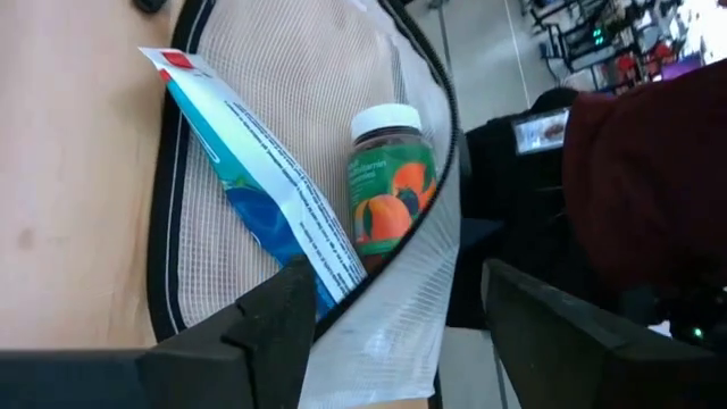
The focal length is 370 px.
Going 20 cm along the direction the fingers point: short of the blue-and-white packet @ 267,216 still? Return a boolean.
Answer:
false
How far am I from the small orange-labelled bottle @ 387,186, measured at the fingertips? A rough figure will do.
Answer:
14 cm
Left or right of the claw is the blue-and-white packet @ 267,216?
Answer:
left
